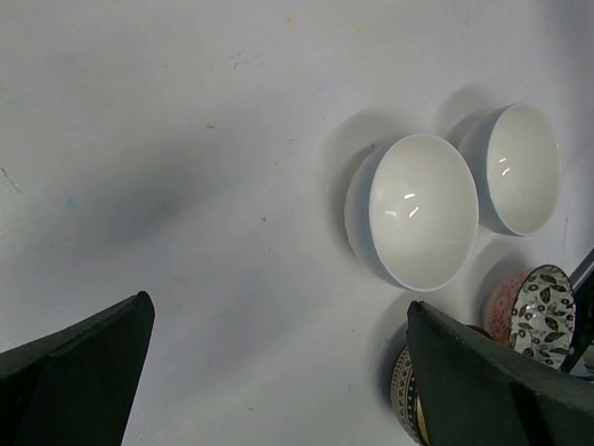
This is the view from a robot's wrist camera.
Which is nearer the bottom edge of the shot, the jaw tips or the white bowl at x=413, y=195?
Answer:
The jaw tips.
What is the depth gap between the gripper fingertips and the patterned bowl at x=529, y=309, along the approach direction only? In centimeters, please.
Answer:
Around 18.9 cm.
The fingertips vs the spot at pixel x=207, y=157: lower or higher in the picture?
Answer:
Lower.
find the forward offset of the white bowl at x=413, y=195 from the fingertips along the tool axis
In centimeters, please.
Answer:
Around 20.3 cm.
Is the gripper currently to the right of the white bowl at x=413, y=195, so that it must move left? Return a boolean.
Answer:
False
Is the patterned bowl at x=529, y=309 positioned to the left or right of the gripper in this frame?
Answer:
Right.
